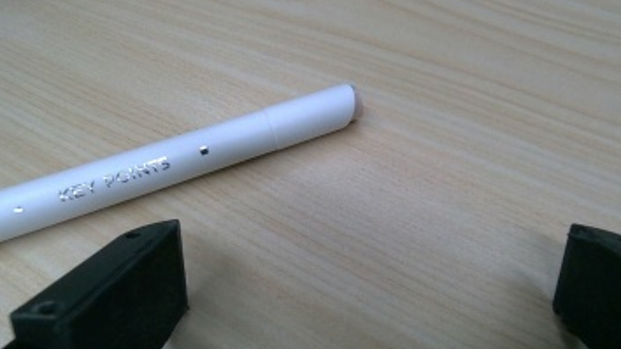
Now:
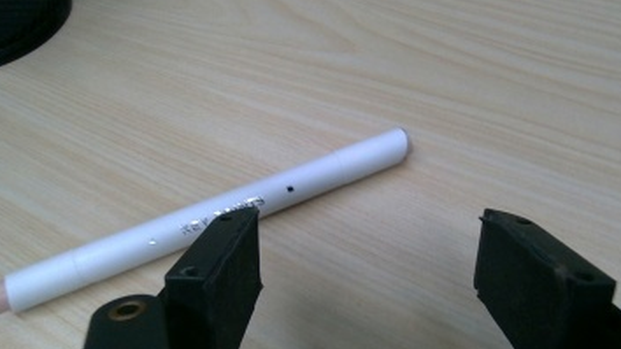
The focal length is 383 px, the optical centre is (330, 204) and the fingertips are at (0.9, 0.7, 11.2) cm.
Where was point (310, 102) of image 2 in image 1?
[250, 54]
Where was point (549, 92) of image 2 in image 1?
[533, 54]
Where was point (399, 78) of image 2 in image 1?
[358, 31]
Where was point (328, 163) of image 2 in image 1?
[255, 123]
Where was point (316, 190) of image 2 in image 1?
[240, 155]
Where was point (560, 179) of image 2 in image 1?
[540, 154]
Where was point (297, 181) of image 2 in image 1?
[214, 142]
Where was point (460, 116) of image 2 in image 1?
[426, 77]
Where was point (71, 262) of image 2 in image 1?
out of view
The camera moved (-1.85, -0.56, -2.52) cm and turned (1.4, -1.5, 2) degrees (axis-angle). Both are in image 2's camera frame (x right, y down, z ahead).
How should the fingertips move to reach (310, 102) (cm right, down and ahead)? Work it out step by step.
In image 1: (250, 54)
Lens distortion: small
With the camera's turn undone = (250, 54) rotated by (-1.4, 1.5, -2) degrees = (256, 68)
Parallax in x = 256 - 310 = -54 px
Pixels from centre = 256 - 330 = -74 px
Depth = (focal length × move right - pixels from centre × move ahead) / parallax = (383 × (-1.85) - (-74) × (-2.52)) / (-54) = (-708.55 - 186.48) / (-54) = -895.03 / (-54) = 16.6 cm
Right of the camera = (x - centre x) × depth / focal length = (310 - 330) × 16.6 / 383 = -0.9 cm
Down from the camera = (y - centre y) × depth / focal length = (102 - 204) × 16.6 / 383 = -4.4 cm
Offset = (right, down, depth) - fingertips = (-0.9, -4.4, 16.6) - (0.9, 0.7, 11.2) = (-1.8, -5.1, 5.4) cm
Would closing now pinch that exact spot? no
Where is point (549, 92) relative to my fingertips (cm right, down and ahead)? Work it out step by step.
In image 1: (533, 54)
Lens distortion: small
With the camera's turn undone = (533, 54) rotated by (-1.4, 1.5, -2) degrees = (539, 55)
Parallax in y = 55 - 92 = -37 px
Pixels from centre = 55 - 204 = -149 px
Depth = (focal length × move down - pixels from centre × move ahead) / parallax = (383 × (-0.56) - (-149) × (-2.52)) / (-37) = (-214.48 - 375.48) / (-37) = -589.96 / (-37) = 15.9 cm
Right of the camera = (x - centre x) × depth / focal length = (549 - 330) × 15.9 / 383 = 9.1 cm
Down from the camera = (y - centre y) × depth / focal length = (92 - 204) × 15.9 / 383 = -4.6 cm
Offset = (right, down, depth) - fingertips = (9.1, -4.6, 15.9) - (0.9, 0.7, 11.2) = (8.2, -5.3, 4.7) cm
Would closing now pinch that exact spot? no
